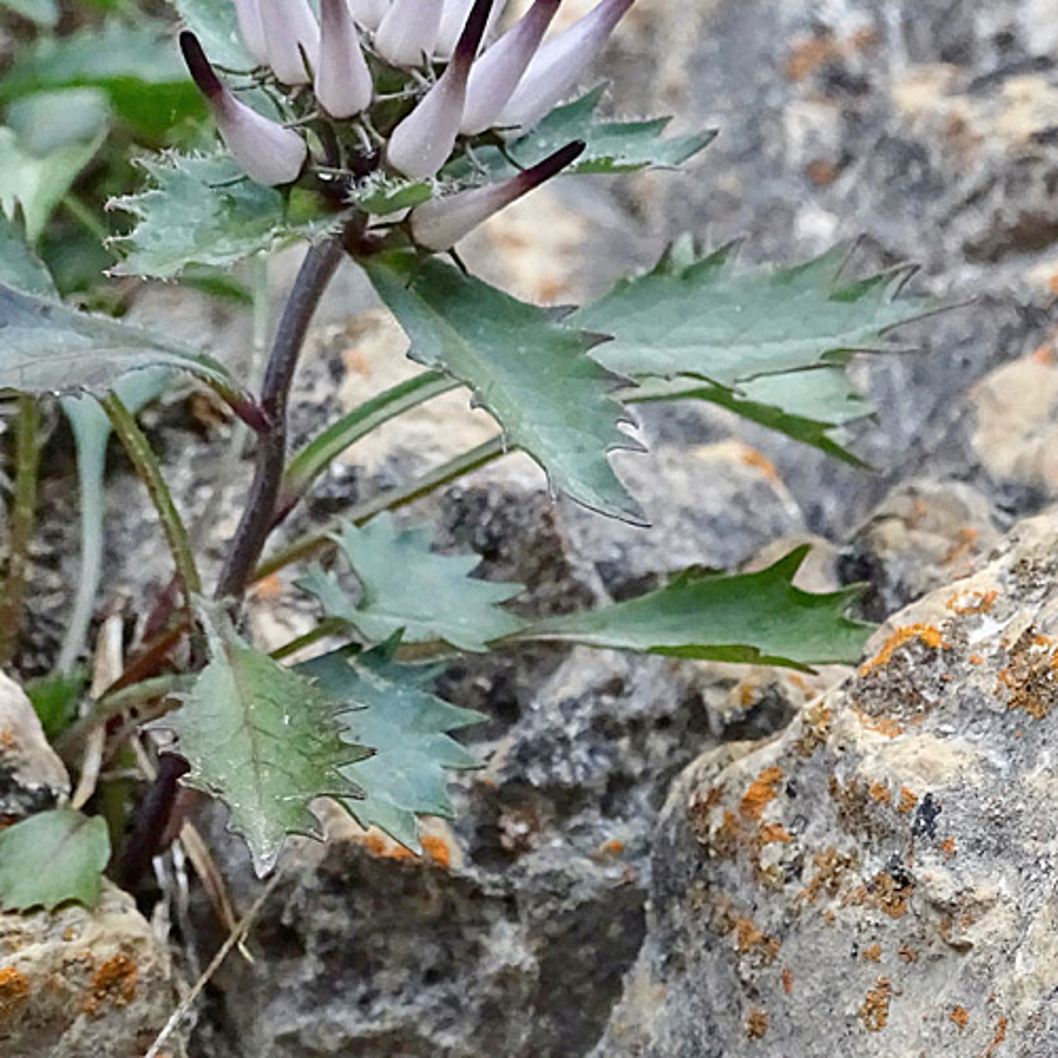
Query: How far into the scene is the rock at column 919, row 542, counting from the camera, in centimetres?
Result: around 22.5 centimetres
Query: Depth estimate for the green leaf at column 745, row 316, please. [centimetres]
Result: around 19.8 centimetres
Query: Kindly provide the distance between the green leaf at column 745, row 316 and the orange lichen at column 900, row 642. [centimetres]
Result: around 3.6 centimetres
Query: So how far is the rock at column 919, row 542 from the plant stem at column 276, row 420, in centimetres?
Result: around 7.8 centimetres
